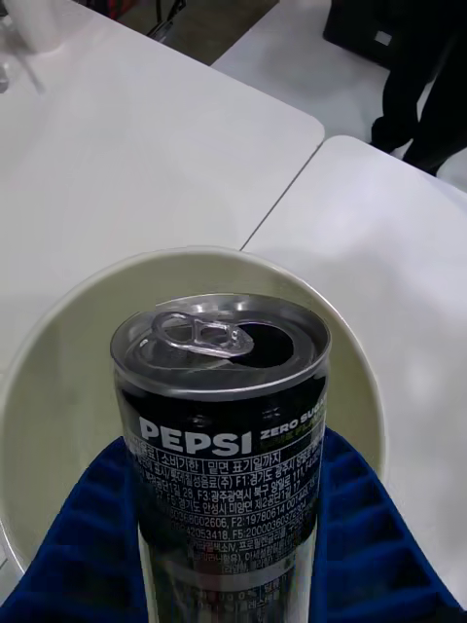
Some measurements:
Can you tell how far point (306,15) is from the camera?
=> 203.6 cm
depth from camera for point (355,416)
=> 22.1 cm
What distance separates point (43,382) from the camera?
=> 22.5 cm
What's the camera's distance to point (447,262)?
=> 51.4 cm
Estimate the distance between the camera and point (152,143).
=> 57.5 cm
Given point (38,443) and point (332,282), return the one farther from the camera.
=> point (332,282)
How far do you reckon point (355,416) is from point (306,15)?
=> 248.5 cm
How far from point (152,143) is point (38,443)?
=> 48.4 cm
